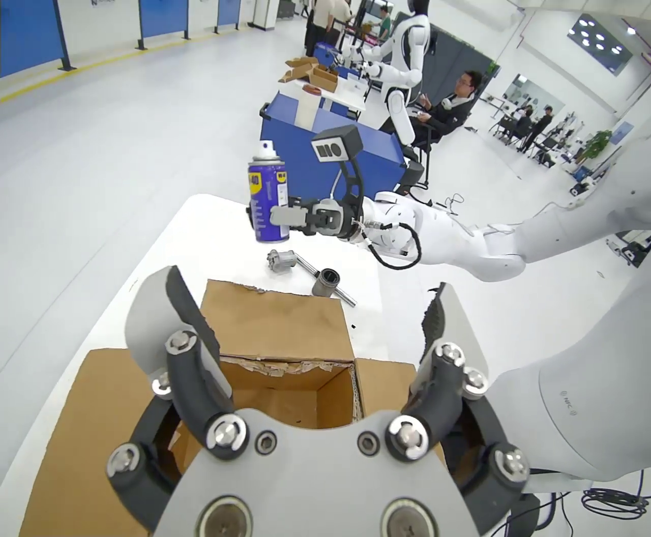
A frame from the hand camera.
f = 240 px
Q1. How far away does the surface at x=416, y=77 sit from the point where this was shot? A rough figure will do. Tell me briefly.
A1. The surface at x=416, y=77 has a depth from the camera of 169 centimetres.

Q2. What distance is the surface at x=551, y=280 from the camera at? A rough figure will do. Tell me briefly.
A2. The range from the camera to the surface at x=551, y=280 is 249 centimetres.

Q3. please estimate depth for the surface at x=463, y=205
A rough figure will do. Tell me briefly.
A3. The surface at x=463, y=205 sits 284 centimetres from the camera.

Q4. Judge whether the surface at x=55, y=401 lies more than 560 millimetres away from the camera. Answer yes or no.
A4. no

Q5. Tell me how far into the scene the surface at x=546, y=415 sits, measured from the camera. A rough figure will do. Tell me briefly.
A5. The distance from the camera to the surface at x=546, y=415 is 38 centimetres.

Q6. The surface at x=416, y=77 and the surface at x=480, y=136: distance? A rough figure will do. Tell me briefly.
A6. The estimated distance from the surface at x=480, y=136 to the surface at x=416, y=77 is 552 centimetres.

